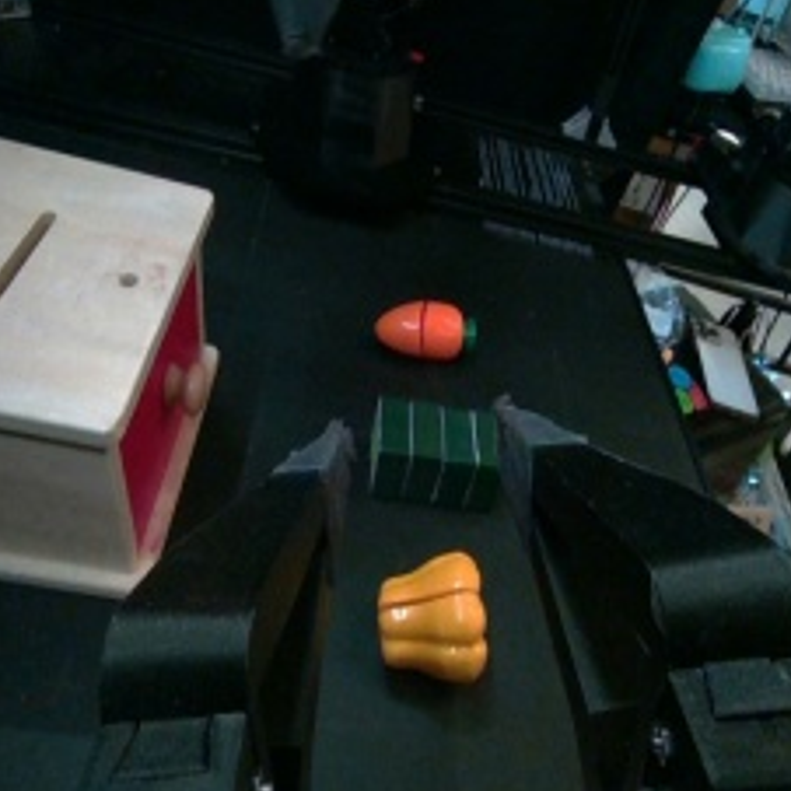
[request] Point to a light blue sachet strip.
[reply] There isn't a light blue sachet strip in this view.
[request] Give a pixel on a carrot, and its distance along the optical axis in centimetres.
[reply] column 425, row 330, 42 cm
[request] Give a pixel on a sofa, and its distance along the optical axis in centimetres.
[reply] This photo doesn't show any sofa.
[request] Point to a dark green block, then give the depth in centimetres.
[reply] column 432, row 449, 34 cm
